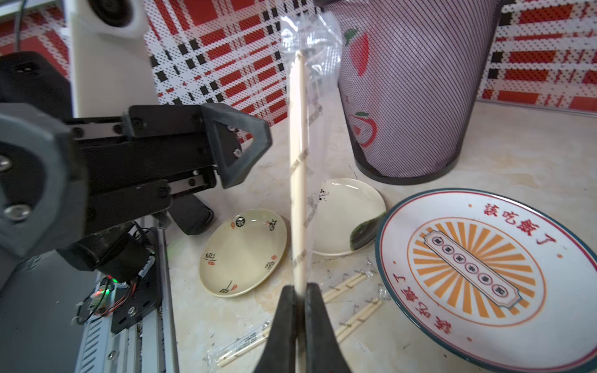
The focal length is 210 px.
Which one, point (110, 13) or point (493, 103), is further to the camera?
point (493, 103)

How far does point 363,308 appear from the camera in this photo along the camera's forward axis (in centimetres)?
25.4

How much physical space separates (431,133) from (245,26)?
1.924 feet

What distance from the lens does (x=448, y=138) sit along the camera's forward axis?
326 millimetres

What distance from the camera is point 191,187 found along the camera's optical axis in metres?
0.177

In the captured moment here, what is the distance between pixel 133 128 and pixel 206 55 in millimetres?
562

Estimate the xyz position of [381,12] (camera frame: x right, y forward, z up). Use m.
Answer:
(0.091, 0.227, 0.176)

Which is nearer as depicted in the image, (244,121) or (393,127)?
(244,121)

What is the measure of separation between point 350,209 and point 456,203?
0.493 feet

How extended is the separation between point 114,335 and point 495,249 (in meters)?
0.527

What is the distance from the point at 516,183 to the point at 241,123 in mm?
403

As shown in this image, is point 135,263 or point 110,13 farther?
point 135,263

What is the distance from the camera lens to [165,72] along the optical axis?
553 millimetres

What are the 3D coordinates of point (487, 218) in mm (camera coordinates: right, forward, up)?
(250, 282, -40)

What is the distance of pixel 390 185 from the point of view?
1.263 feet

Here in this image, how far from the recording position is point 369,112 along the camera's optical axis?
320 millimetres

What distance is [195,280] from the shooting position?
35.2 cm

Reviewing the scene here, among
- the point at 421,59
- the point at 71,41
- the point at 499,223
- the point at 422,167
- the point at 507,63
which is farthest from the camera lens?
the point at 507,63

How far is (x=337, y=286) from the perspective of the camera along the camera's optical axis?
28.1 centimetres

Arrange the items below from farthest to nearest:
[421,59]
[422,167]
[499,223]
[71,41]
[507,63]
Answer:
1. [507,63]
2. [422,167]
3. [499,223]
4. [421,59]
5. [71,41]

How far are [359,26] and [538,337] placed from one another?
0.341 m

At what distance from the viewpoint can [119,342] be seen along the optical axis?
306mm

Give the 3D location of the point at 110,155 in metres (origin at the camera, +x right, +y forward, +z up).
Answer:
(-0.120, 0.135, 0.019)
